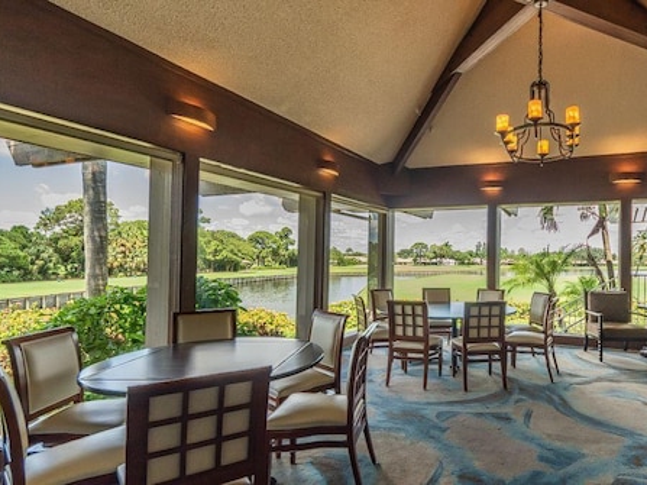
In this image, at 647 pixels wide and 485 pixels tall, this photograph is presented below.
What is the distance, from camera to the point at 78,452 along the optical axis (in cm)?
203

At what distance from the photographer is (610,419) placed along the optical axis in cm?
353

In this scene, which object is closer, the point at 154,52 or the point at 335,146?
the point at 154,52

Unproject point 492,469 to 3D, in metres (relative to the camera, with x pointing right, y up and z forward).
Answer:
(1.09, -1.46, 2.76)

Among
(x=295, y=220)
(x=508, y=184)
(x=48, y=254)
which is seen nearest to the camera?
(x=48, y=254)

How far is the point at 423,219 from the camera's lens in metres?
7.68

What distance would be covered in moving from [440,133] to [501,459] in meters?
4.94

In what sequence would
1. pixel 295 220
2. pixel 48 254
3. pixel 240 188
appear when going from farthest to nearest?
pixel 295 220, pixel 240 188, pixel 48 254

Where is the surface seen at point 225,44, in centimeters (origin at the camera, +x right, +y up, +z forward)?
(-78, 158, 361)

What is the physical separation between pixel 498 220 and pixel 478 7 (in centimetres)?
350

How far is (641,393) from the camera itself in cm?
419

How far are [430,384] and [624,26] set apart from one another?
13.0 ft

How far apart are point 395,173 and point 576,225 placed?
2977mm

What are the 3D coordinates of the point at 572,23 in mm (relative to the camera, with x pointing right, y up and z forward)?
(2779, 2438, 4741)

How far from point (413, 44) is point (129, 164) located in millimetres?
3092

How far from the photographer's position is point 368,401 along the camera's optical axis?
408 centimetres

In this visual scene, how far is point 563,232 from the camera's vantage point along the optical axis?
22.2ft

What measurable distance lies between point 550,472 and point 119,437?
2.51 m

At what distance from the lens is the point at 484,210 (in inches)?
284

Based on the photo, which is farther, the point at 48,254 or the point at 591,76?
the point at 591,76

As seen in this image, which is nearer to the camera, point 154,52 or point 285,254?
point 154,52

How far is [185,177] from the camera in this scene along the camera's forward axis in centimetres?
377

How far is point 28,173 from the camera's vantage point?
300cm
